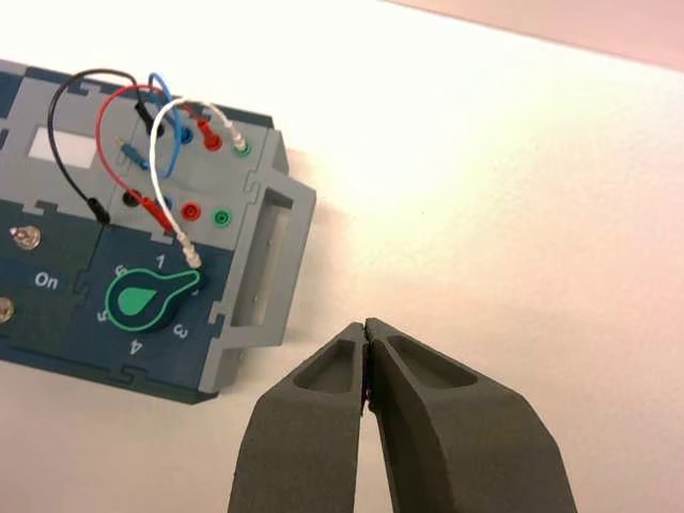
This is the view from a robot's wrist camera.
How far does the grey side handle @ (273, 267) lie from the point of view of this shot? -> 13.9 inches
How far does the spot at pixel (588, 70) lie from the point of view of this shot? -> 17.8 inches
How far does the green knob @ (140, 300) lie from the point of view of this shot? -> 11.7 inches
